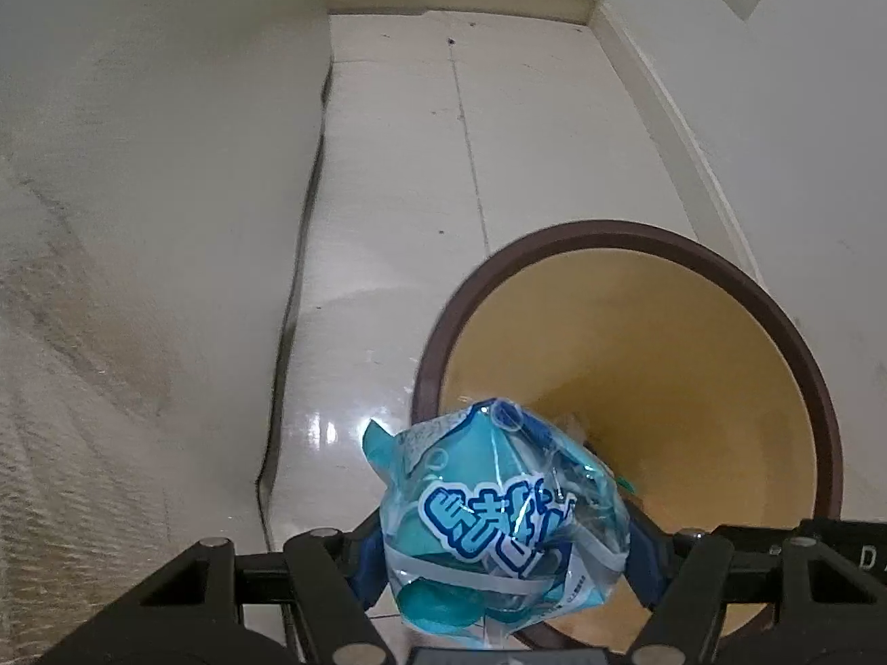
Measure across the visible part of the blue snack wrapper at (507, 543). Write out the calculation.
Real size ≈ 5.9 cm
Edge pixels: (480, 401), (523, 628)
Apparent size = √((523 - 480)² + (628 - 401)²) = 231 px
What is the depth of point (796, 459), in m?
0.275
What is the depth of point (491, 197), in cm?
60.5
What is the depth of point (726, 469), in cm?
33.9
